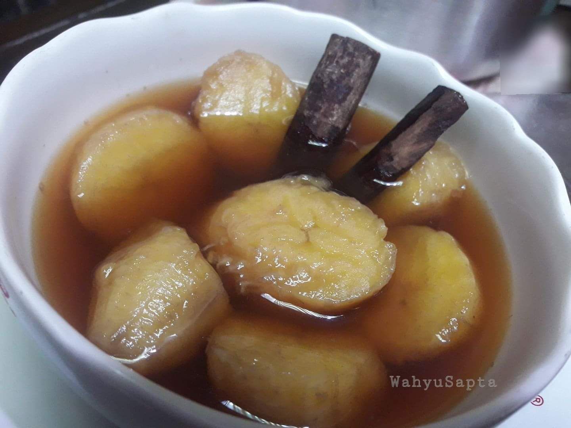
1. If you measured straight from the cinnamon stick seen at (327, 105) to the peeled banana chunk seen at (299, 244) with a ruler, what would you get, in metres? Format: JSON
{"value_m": 0.041}
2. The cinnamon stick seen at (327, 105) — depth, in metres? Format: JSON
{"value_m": 0.154}
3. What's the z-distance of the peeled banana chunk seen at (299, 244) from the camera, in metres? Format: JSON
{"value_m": 0.135}
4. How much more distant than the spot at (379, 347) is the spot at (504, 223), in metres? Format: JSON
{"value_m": 0.021}
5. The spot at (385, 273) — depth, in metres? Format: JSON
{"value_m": 0.138}
